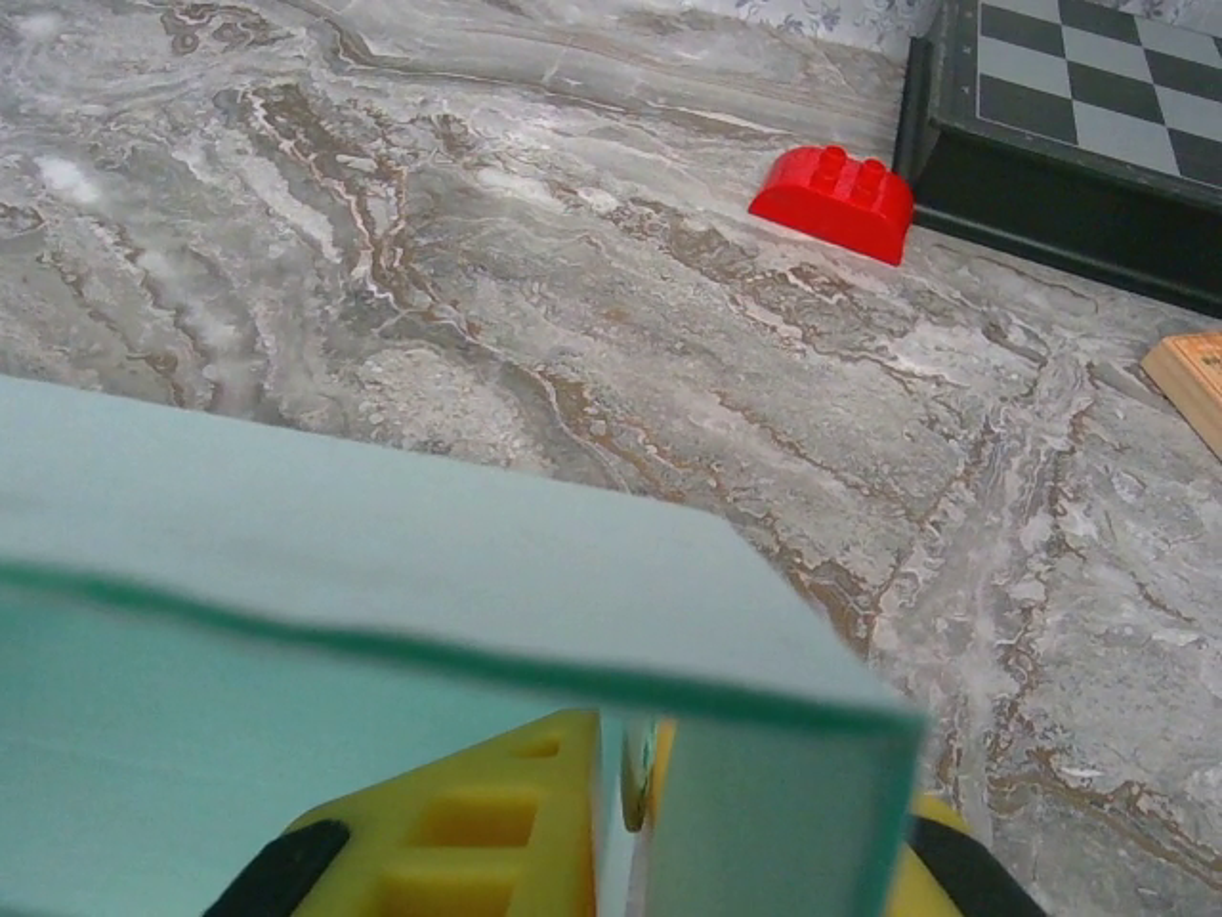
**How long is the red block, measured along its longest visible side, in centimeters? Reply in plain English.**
5.7 cm or so.

